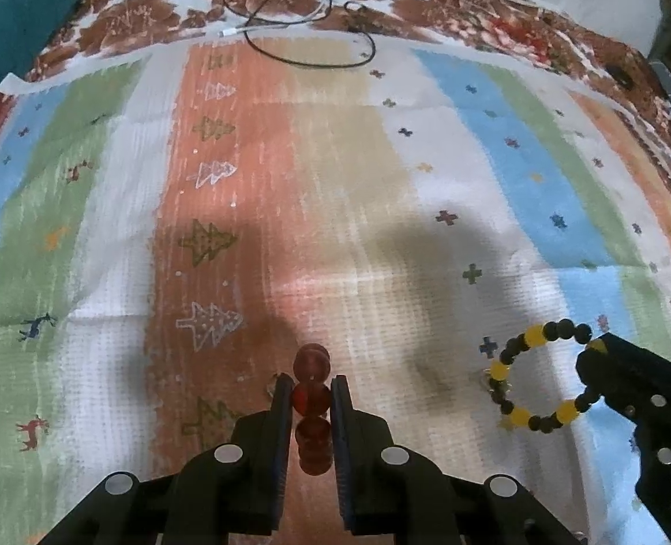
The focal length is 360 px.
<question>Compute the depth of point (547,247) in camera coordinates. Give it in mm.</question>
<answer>287 millimeters</answer>
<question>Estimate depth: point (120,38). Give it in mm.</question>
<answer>410 millimeters</answer>
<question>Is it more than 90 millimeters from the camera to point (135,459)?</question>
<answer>yep</answer>
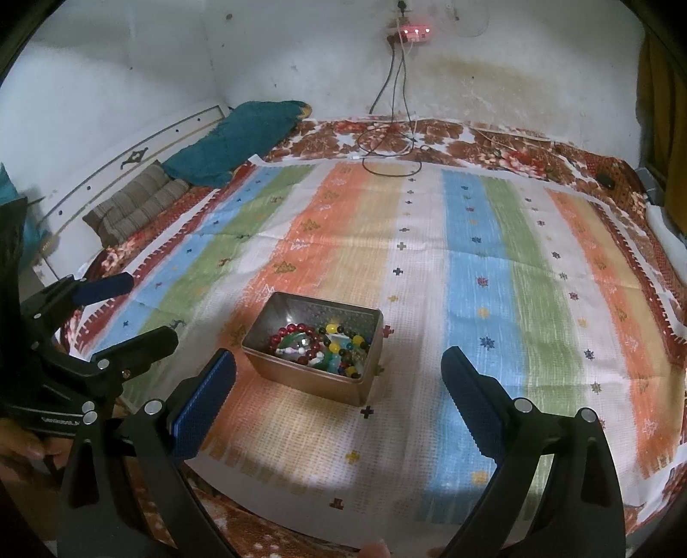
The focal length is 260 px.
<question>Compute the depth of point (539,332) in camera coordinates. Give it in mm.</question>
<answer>300 millimeters</answer>
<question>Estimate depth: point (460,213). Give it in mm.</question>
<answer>517 millimeters</answer>
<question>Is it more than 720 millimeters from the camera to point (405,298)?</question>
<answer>nope</answer>
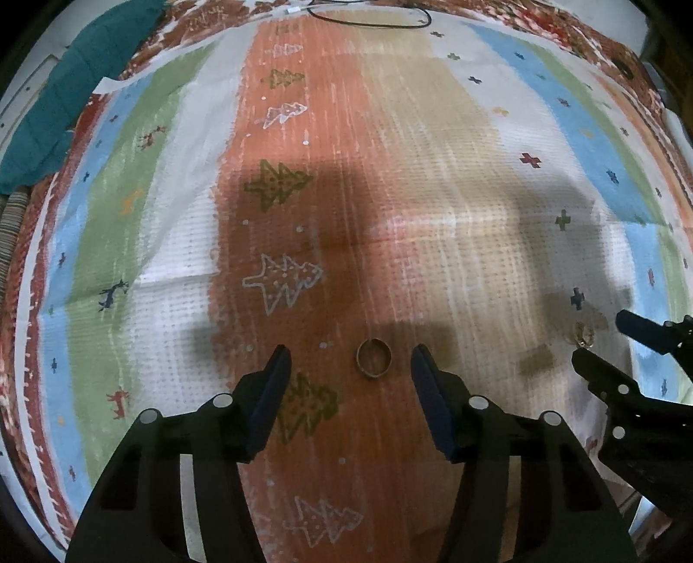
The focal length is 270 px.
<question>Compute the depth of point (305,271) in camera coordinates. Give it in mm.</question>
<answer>139 millimeters</answer>
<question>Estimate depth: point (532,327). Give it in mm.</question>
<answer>131 millimeters</answer>
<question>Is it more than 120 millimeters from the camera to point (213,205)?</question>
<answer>yep</answer>
